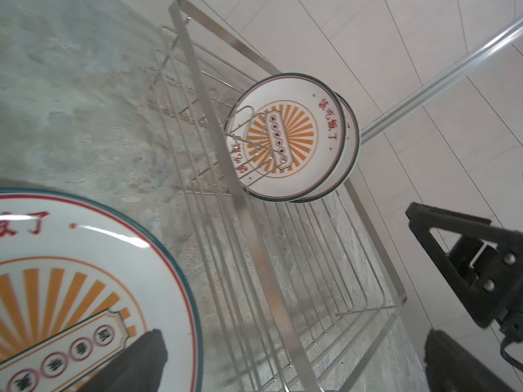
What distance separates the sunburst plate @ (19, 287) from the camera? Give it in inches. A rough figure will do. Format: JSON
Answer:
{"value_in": 6}
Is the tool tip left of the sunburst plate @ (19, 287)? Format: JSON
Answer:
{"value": false}
